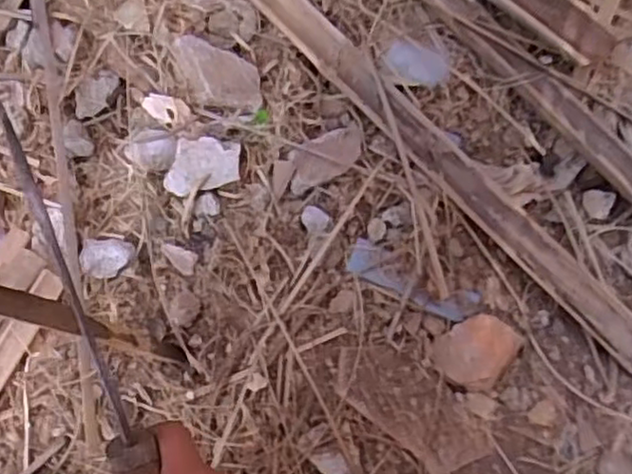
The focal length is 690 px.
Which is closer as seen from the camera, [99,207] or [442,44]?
[99,207]

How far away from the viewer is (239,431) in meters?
0.629

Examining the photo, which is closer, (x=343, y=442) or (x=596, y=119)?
(x=343, y=442)

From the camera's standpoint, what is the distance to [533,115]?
79.6cm

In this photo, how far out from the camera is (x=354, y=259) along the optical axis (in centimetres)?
70.1

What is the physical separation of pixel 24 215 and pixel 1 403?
0.184 metres

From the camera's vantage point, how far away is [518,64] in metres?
0.759

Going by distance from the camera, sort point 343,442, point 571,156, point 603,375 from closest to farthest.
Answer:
point 343,442, point 603,375, point 571,156

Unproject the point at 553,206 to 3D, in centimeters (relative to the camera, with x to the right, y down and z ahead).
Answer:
(25.7, -3.3, 78.6)

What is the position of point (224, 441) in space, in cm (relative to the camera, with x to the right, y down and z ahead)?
(-8.4, 18.9, 62.4)

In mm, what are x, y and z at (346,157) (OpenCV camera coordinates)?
(30, -81, 708)

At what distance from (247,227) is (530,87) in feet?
1.082

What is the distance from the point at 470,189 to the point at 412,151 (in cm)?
7.0

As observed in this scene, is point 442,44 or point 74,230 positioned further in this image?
point 442,44

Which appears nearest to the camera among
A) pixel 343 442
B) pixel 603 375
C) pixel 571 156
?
pixel 343 442

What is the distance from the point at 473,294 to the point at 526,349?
0.236 ft

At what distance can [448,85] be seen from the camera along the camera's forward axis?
772 millimetres

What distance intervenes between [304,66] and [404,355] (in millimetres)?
324

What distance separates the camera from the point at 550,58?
2.542 ft

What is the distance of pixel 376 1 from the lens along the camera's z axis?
2.565 ft

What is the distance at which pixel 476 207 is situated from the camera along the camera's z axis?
719mm

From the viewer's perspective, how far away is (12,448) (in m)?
0.604

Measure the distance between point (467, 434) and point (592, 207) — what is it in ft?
0.978
